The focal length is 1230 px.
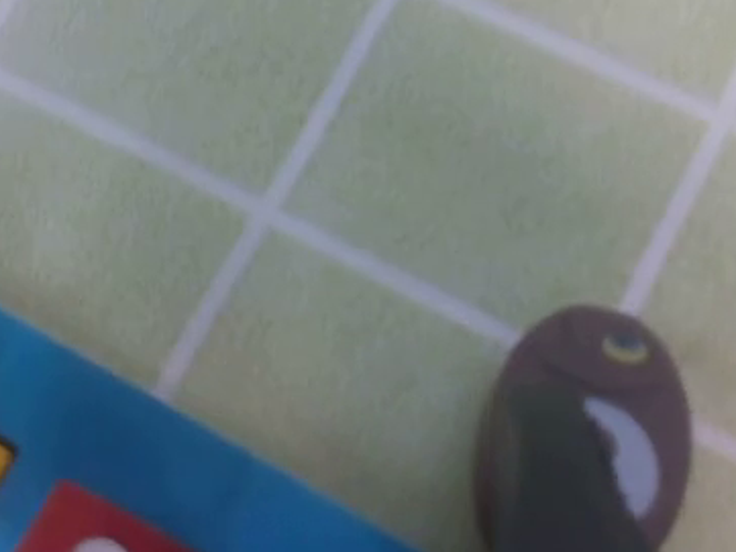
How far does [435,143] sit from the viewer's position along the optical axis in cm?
17.1

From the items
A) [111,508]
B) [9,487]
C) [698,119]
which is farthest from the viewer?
[698,119]

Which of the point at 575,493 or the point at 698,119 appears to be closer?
the point at 575,493

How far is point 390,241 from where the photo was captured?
0.547 feet

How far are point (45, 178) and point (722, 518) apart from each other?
99 mm

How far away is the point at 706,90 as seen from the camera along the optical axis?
6.80 inches

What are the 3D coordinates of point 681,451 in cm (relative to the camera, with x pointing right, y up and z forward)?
(3.6, -2.0, 14.5)

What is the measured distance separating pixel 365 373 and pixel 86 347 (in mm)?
37

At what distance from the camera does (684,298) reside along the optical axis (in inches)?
6.47

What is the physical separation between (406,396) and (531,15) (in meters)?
0.058

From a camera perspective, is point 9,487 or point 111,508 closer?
point 111,508

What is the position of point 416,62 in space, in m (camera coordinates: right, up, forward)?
(0.007, 0.030, 0.174)

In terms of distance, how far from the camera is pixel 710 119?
6.75 inches

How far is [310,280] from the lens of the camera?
0.542 ft

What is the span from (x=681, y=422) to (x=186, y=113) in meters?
0.078

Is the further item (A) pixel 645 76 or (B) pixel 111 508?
(A) pixel 645 76

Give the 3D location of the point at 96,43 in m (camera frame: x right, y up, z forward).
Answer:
(-0.039, 0.034, 0.176)

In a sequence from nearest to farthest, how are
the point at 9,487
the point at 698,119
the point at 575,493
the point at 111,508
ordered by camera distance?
the point at 575,493 → the point at 111,508 → the point at 9,487 → the point at 698,119

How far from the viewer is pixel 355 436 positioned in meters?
0.159

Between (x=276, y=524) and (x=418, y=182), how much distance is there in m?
0.051

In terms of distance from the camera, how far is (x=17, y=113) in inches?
6.79

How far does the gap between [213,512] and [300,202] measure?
0.044 m

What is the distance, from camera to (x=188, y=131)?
0.563 ft
